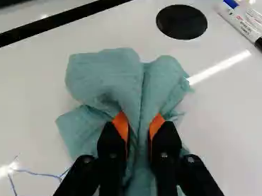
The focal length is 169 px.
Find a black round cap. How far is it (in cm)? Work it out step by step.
Pixel: (180, 21)
Opposite edges: (156, 22), (207, 22)
Size in pixels = 207 - 156 = 51 px
Actual size: about 9.0 cm
Distance from the camera = focal length * actual size / size in pixels = 169 * 9.0 / 51 = 29.8 cm
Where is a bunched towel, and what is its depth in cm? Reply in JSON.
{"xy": [130, 82], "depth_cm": 14.9}
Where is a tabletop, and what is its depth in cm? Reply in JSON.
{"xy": [260, 146], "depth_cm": 19.9}
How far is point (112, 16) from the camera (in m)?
0.311
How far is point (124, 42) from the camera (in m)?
0.278
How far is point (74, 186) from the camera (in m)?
0.105
